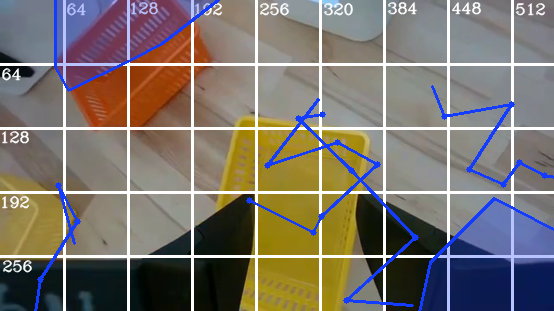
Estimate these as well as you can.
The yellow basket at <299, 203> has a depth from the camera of 0.28 metres.
